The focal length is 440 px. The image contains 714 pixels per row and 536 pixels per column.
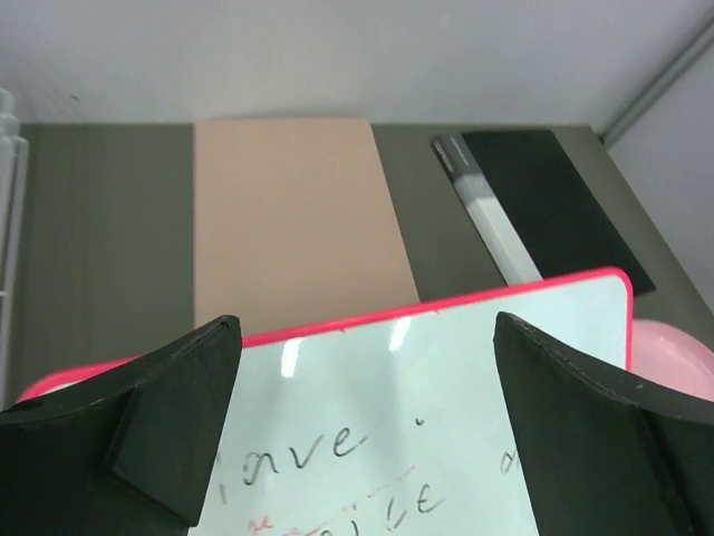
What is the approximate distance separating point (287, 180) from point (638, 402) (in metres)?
0.508

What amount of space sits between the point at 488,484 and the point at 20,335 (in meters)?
0.425

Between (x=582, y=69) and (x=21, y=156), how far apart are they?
76.6 centimetres

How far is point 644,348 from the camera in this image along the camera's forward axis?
0.549 meters

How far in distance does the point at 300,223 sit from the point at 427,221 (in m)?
0.173

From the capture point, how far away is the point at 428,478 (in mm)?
295

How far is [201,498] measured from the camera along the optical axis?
11.6 centimetres

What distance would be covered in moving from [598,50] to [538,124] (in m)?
0.141

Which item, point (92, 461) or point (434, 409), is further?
point (434, 409)

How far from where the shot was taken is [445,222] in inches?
23.23

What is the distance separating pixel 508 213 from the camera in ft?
2.000

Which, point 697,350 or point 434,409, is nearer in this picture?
point 434,409

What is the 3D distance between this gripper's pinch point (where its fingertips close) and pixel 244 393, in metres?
0.123

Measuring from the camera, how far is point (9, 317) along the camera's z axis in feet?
1.311

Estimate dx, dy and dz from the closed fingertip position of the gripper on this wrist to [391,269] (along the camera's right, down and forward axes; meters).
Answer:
(0.032, -0.018, 0.360)

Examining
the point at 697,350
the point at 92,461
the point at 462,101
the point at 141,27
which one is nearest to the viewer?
the point at 92,461

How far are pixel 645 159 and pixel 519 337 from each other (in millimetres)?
811

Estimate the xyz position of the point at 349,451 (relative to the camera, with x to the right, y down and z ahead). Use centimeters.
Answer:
(-0.8, 11.3, 26.9)

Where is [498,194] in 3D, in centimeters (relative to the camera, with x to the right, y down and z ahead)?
(19.4, -10.6, 62.4)

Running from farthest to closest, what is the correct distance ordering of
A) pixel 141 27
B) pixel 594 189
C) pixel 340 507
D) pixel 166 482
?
pixel 594 189, pixel 141 27, pixel 340 507, pixel 166 482

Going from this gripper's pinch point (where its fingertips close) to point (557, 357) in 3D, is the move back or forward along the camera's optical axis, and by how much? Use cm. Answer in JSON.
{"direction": "back", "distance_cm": 4.8}

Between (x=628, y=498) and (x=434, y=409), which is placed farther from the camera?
(x=434, y=409)

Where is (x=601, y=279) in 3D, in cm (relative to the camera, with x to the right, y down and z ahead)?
(18.8, 0.9, 34.1)

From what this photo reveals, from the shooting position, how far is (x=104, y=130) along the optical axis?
527 millimetres

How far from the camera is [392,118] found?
0.655m

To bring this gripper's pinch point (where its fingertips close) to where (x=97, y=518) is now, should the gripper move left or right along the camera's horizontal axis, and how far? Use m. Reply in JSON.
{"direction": "left", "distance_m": 0.047}

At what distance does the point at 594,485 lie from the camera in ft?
0.272
